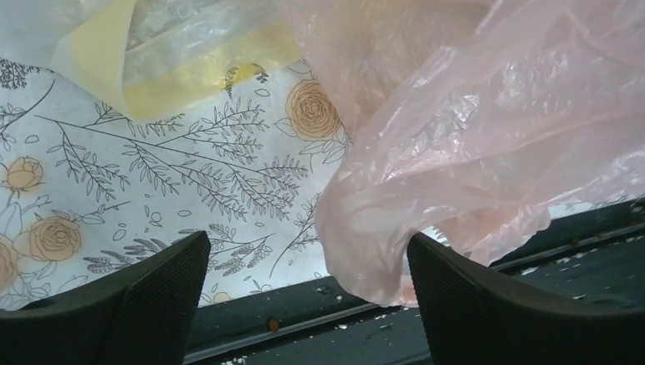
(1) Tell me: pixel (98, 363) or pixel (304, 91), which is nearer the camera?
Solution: pixel (98, 363)
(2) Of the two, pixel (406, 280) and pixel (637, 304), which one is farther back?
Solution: pixel (637, 304)
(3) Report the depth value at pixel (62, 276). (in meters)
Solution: 0.205
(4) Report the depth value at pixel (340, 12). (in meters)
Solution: 0.230
